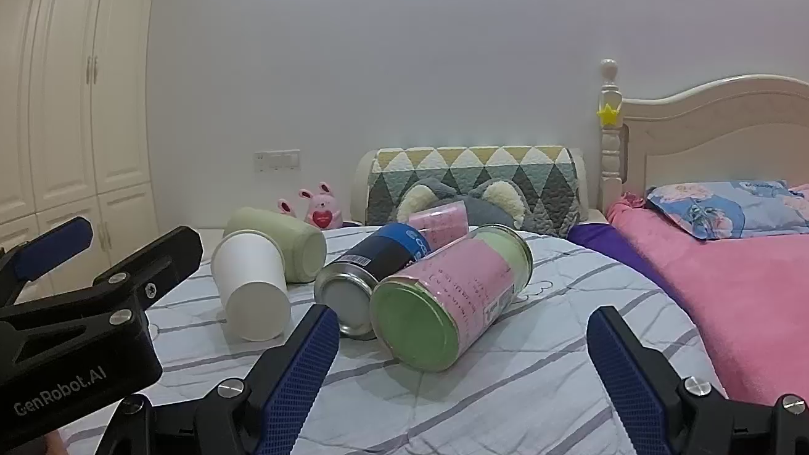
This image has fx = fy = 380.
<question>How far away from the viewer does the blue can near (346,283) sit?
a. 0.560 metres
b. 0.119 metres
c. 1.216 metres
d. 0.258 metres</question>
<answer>d</answer>
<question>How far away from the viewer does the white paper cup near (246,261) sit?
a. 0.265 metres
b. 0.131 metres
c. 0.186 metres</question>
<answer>a</answer>
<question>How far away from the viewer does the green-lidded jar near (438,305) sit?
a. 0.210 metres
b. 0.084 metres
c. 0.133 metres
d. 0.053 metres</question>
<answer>a</answer>
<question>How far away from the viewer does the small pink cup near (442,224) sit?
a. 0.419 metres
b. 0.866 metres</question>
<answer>a</answer>
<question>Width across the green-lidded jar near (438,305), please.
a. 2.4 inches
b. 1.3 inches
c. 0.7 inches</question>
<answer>a</answer>
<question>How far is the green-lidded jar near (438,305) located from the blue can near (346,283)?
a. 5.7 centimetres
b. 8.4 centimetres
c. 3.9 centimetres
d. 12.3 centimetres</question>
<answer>b</answer>
